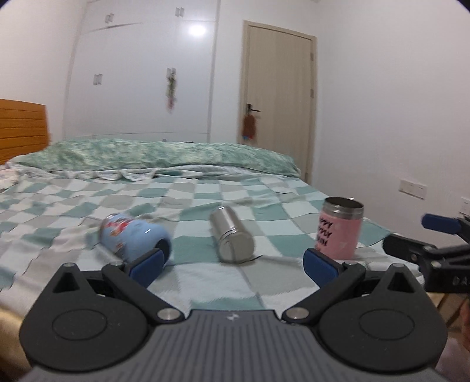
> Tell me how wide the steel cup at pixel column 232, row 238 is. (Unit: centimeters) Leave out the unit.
6.3
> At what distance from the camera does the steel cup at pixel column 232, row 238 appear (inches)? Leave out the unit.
14.0
